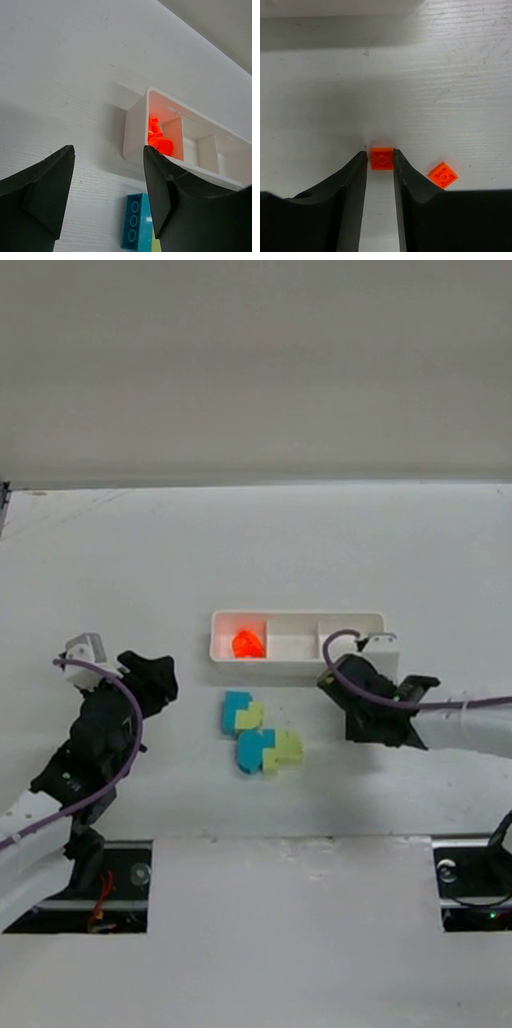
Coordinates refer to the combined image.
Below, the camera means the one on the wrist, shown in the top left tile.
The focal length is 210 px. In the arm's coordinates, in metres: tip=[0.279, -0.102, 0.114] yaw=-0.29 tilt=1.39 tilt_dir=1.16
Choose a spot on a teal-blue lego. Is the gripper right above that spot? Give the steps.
Teal-blue lego: at (135, 227)
Going straight down, the gripper lands at: (58, 179)
Gap right in the image ≈ 0.091 m
Gap up in the image ≈ -0.049 m
Image right, in the arm's axes = (cos(yaw), sin(yaw)) = (cos(-0.29), sin(-0.29)) = (0.958, -0.286)
Image up, in the arm's axes = (-sin(yaw), cos(yaw)) = (0.286, 0.958)
Move = gap right * image right + gap up * image up = 0.091 * (0.958, -0.286) + (-0.049) * (0.286, 0.958) = (0.073, -0.073) m
New position = tip + move = (0.279, -0.102) + (0.073, -0.073) = (0.352, -0.175) m
Length of the move = sqrt(0.073^2 + (-0.073)^2) = 0.103 m
Lined up (within 0.02 m)? 0.103 >= 0.02, so no
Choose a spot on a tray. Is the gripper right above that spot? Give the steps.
Tray: at (135, 129)
Going straight down, the gripper lands at: (58, 179)
Gap right in the image ≈ 0.080 m
Gap up in the image ≈ 0.067 m
Image right, in the arm's axes = (cos(yaw), sin(yaw)) = (cos(-0.29), sin(-0.29)) = (0.958, -0.286)
Image up, in the arm's axes = (-sin(yaw), cos(yaw)) = (0.286, 0.958)
Move = gap right * image right + gap up * image up = 0.080 * (0.958, -0.286) + 0.067 * (0.286, 0.958) = (0.096, 0.041) m
New position = tip + move = (0.279, -0.102) + (0.096, 0.041) = (0.375, -0.061) m
Length of the move = sqrt(0.096^2 + 0.041^2) = 0.104 m
Lined up (within 0.02 m)? 0.104 >= 0.02, so no
